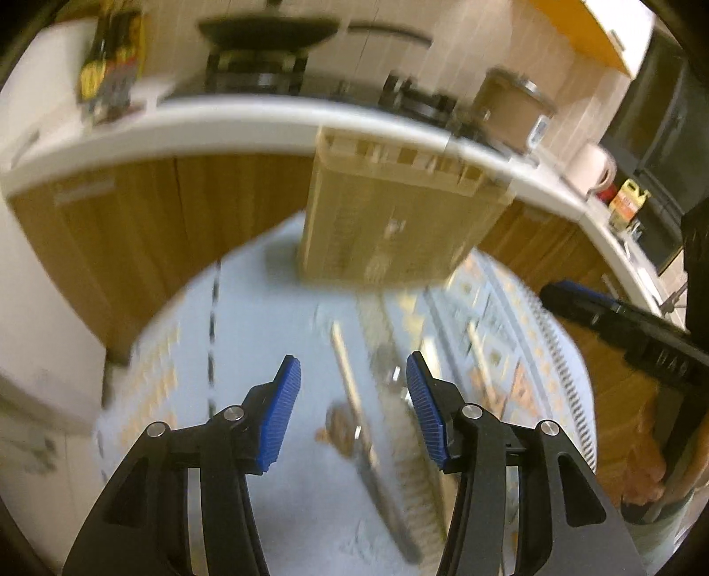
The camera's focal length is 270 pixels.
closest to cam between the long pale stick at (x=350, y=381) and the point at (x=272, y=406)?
It's the point at (x=272, y=406).
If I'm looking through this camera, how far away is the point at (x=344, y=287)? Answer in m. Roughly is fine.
0.29 m from the camera.
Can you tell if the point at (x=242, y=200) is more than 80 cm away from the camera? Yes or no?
No.
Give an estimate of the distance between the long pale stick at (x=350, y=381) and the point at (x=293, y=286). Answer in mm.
Somewhere around 113 mm.
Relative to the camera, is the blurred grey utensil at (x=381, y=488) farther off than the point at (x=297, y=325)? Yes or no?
No.
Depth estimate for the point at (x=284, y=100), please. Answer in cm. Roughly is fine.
Roughly 33 cm from the viewpoint.
